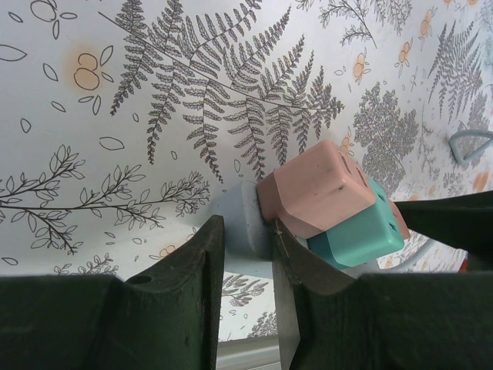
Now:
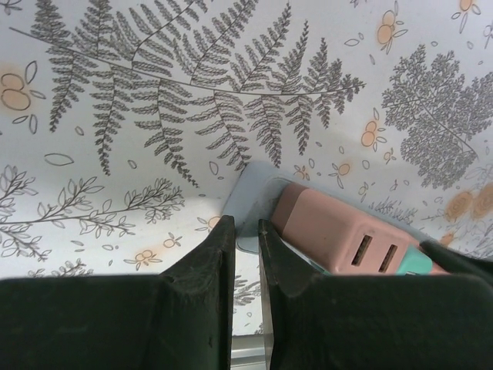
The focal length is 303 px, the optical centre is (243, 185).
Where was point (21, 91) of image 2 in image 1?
[93, 71]
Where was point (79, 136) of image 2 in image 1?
[134, 123]
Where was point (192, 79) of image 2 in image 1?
[232, 84]
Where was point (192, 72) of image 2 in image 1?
[233, 77]
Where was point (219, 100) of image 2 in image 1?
[249, 105]
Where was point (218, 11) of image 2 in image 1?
[258, 31]
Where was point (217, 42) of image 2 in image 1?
[254, 56]
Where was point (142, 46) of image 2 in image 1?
[200, 48]
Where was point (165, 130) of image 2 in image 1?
[205, 126]
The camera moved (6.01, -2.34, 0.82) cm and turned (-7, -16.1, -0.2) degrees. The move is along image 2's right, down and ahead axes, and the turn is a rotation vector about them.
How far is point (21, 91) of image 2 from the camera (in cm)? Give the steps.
Match in image 1: (93, 71)
Lens distortion: small
With the camera's turn undone = (93, 71) rotated by (7, 16.1, 0.2) degrees = (184, 39)
Shift in x = 184 − 21 = 163 px
Pixels from centre = 184 − 243 = -59 px
Depth = (focal length × move right − pixels from centre × move ahead) / shift = (303 × 6.01 − (-59) × 0.82) / 163 = (1821.03 − (-48.38)) / 163 = 1869.41 / 163 = 11.5 cm
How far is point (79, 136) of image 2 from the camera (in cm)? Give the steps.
Match in image 1: (134, 123)
Lens distortion: small
With the camera's turn undone = (134, 123) rotated by (7, 16.1, 0.2) degrees = (222, 88)
Shift in x = 222 − 79 = 143 px
Pixels from centre = 222 − 243 = -21 px
Depth = (focal length × move right − pixels from centre × move ahead) / shift = (303 × 6.01 − (-21) × 0.82) / 143 = (1821.03 − (-17.22)) / 143 = 1838.25 / 143 = 12.9 cm
